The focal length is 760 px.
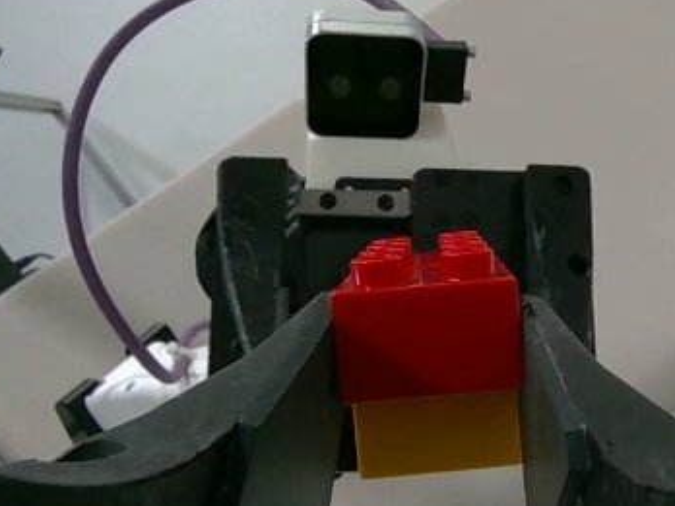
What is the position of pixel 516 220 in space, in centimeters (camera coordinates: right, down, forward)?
(6.2, -1.1, 25.7)

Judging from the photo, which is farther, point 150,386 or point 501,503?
point 501,503

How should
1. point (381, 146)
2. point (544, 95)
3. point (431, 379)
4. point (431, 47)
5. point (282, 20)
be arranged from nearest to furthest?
point (431, 379)
point (431, 47)
point (381, 146)
point (544, 95)
point (282, 20)

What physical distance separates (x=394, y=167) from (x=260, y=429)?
8.03 inches

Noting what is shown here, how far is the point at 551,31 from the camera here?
84.5 cm

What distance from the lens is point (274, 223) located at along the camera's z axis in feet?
0.80

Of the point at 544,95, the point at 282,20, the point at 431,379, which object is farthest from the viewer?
the point at 282,20

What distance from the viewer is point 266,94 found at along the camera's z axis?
2.35 meters

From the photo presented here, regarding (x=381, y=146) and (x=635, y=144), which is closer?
(x=381, y=146)

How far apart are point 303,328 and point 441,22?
2.533 ft

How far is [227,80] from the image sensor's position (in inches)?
92.05

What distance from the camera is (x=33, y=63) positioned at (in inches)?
92.55

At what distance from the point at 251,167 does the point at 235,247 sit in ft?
0.10

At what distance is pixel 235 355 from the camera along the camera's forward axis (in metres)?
0.24

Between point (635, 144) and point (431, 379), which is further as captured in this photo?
point (635, 144)

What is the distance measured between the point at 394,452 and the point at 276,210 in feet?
0.40

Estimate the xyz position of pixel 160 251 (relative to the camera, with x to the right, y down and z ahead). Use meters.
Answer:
(-0.181, -0.003, 0.835)

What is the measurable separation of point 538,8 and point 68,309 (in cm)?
60.3

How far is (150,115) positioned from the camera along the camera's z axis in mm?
2345

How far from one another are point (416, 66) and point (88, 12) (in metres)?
2.29

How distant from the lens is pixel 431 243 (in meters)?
0.26

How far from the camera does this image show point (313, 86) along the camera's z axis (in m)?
0.27

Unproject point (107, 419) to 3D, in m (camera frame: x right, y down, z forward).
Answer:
(-0.149, 0.110, 0.538)
